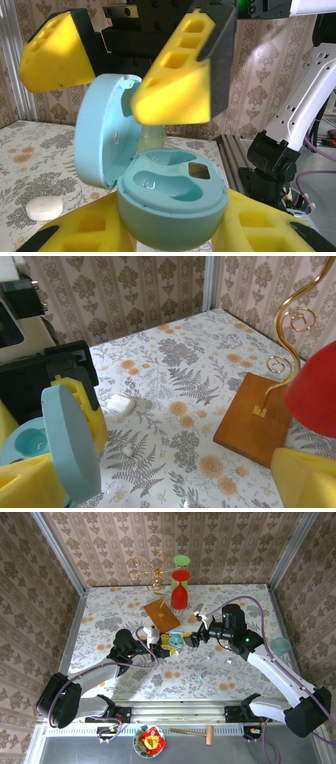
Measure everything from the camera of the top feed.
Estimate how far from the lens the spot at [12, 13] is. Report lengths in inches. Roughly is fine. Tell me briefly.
Around 25 inches.
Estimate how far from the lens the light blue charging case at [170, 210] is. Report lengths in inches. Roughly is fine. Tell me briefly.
Around 2 inches.
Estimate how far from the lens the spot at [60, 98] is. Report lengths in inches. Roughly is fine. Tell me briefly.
Around 29 inches.
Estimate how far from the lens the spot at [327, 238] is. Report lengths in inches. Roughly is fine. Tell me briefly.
Around 15 inches.
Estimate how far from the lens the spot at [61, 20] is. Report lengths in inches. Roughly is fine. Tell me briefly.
Around 6 inches.
